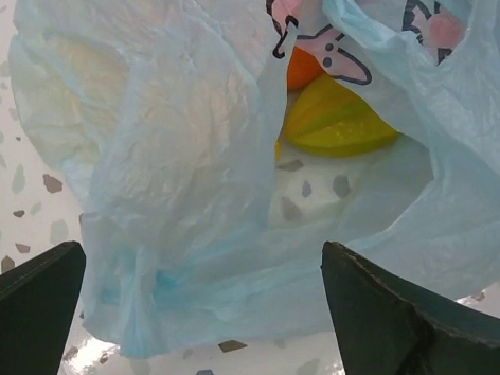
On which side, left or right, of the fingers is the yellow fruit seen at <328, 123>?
right

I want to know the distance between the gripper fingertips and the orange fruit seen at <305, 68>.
0.175 m

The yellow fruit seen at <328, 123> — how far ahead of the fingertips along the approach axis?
0.130 m

